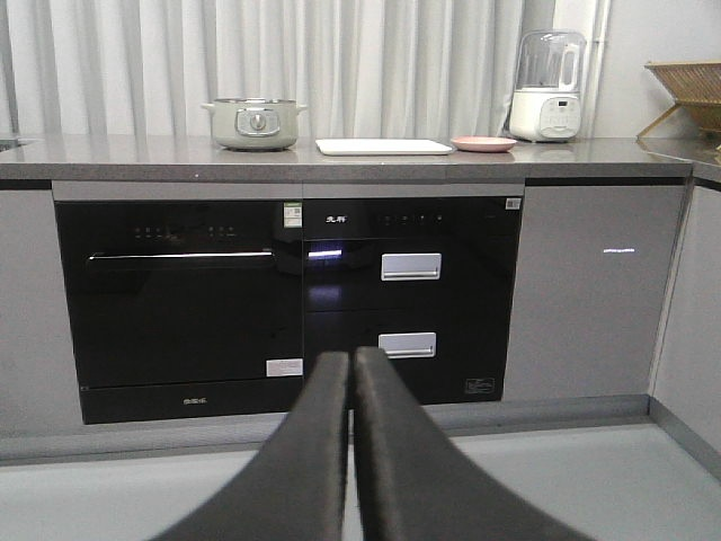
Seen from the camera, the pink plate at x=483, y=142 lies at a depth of 65 in.
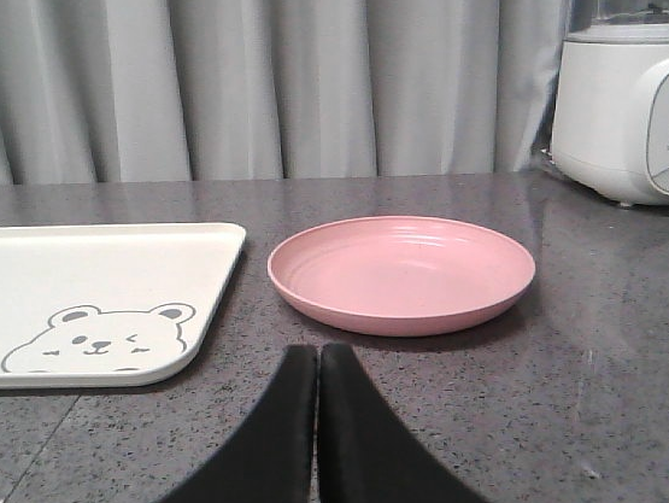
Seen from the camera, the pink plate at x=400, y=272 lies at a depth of 19 in.
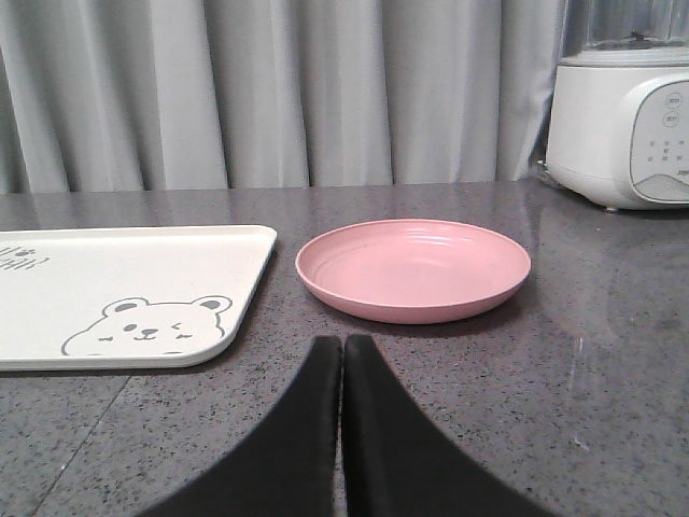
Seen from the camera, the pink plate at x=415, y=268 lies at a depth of 19 in.
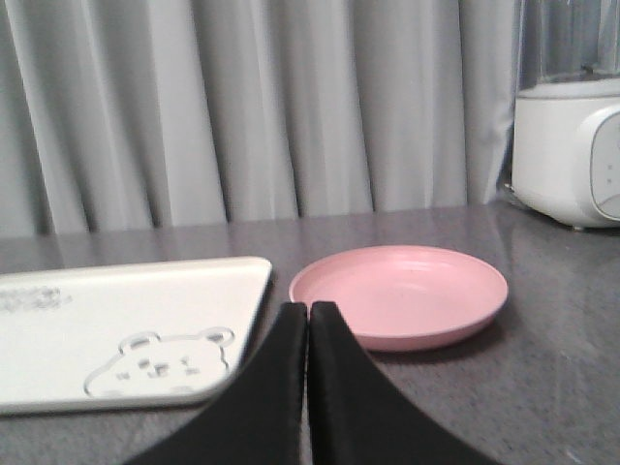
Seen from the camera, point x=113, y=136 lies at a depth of 31 in.
